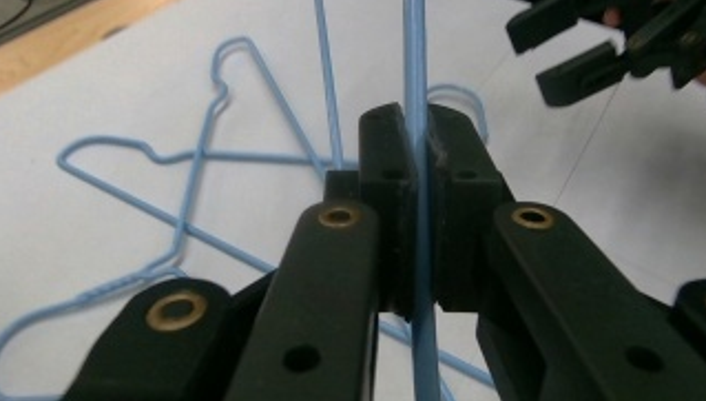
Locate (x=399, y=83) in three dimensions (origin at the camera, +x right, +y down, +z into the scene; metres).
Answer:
(0.038, -0.094, 0.382)

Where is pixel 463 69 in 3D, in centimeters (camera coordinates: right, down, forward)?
(9.2, -10.9, 39.2)

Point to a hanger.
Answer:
(414,56)

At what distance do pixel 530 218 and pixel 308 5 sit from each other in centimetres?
42.5

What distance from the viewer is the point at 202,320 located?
0.062 metres

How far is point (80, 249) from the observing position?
28.8 centimetres

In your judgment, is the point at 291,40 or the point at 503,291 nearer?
the point at 503,291

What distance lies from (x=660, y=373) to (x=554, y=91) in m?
0.217

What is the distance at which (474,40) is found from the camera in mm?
417

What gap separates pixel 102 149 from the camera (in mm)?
339

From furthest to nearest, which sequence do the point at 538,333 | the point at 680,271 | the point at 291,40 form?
the point at 291,40 → the point at 680,271 → the point at 538,333

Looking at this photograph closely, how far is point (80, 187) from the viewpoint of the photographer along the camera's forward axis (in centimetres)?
31.8

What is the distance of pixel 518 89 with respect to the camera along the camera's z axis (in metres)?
0.375

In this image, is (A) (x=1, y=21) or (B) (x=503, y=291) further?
(A) (x=1, y=21)

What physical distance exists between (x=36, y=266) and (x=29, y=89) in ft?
0.568

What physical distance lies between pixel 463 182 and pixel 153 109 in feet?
1.095

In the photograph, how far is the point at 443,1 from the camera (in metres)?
0.459

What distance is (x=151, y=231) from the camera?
296mm
